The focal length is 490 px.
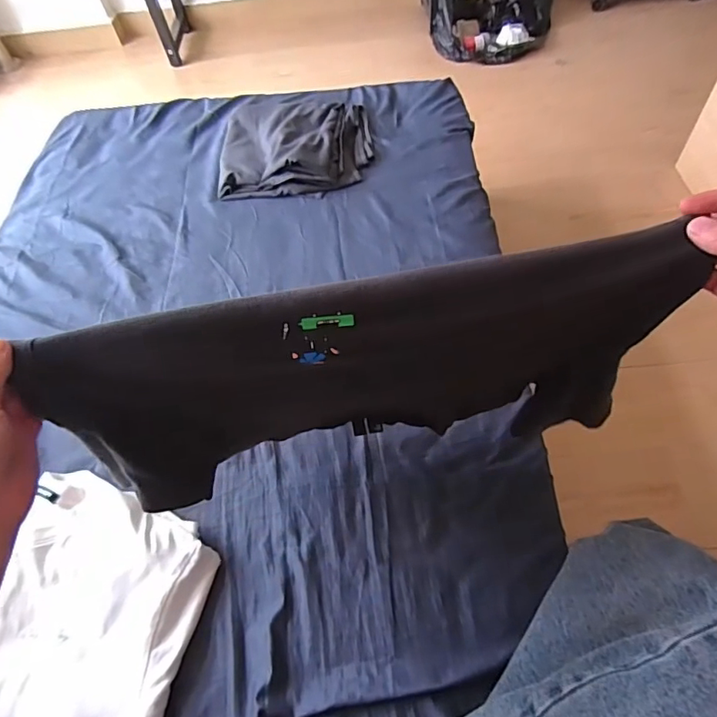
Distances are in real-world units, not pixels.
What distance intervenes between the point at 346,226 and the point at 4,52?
2.003m

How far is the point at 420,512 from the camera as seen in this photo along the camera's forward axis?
62.8cm

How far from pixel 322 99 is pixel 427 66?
84.0 cm

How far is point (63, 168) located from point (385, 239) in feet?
2.425

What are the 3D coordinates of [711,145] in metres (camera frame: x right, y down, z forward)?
(0.837, -0.503, 1.143)

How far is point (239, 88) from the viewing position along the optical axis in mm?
1837

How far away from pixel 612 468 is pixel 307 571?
2.444ft

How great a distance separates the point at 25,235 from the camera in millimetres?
977

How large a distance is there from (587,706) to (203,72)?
2240 mm

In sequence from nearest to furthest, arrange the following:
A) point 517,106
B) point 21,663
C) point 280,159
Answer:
point 21,663 → point 280,159 → point 517,106

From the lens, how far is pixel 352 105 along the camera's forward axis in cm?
107.9

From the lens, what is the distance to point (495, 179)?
1393 mm

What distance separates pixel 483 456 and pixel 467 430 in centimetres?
4.1

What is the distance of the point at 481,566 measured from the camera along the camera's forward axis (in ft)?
1.934

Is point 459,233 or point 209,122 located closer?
point 459,233

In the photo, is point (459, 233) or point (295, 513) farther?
point (459, 233)

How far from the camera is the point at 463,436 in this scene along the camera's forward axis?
678 millimetres

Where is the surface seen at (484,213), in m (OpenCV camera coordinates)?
(0.235, -0.271, 0.915)

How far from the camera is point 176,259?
2.991 feet

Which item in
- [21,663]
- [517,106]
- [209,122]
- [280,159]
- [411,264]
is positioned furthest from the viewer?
[517,106]

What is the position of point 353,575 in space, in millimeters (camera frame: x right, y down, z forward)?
(-5, 266, 599)

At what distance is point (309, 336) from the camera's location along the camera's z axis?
370 mm
